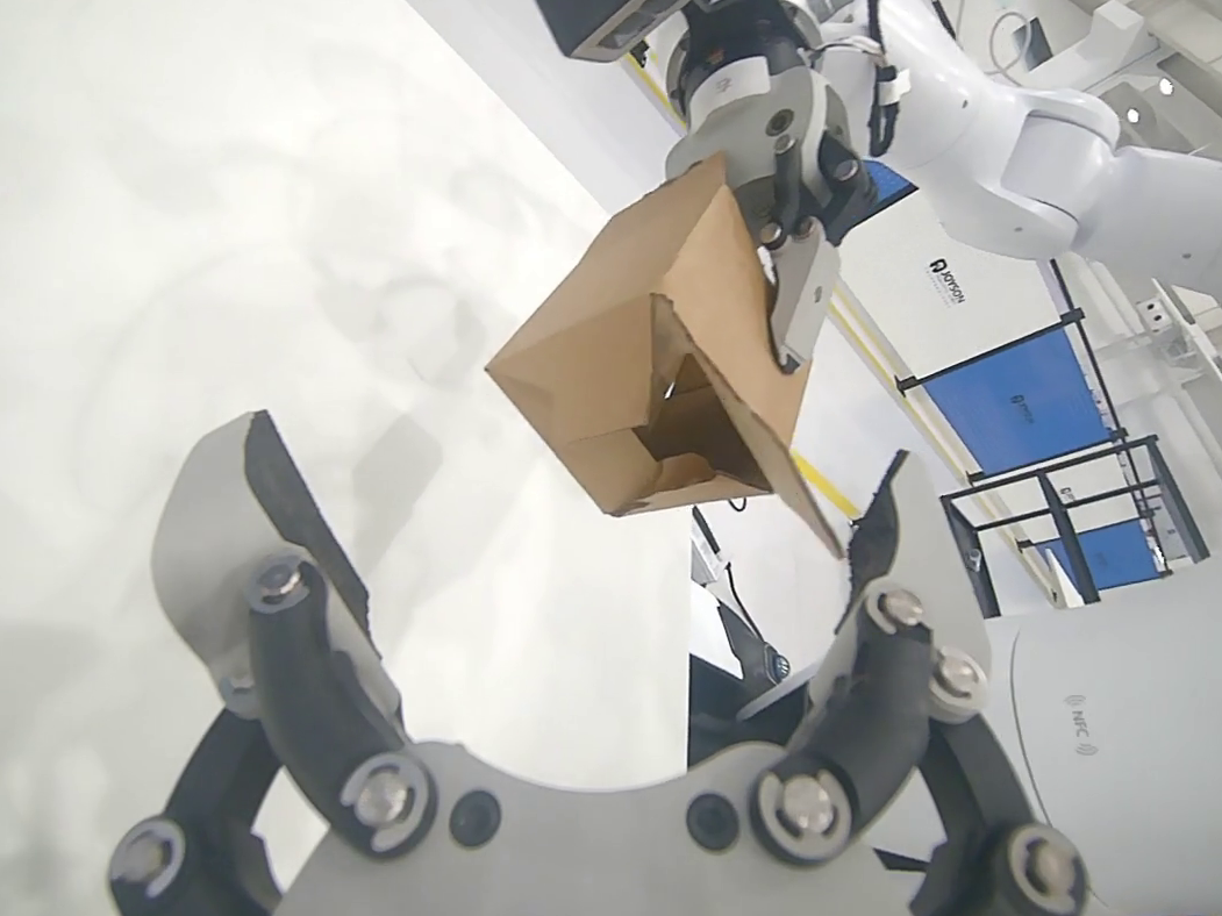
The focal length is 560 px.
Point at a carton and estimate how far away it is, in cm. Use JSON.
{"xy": [630, 329], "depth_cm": 15.7}
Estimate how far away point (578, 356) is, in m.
0.173
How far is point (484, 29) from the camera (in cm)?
185.1
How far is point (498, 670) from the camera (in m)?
0.321
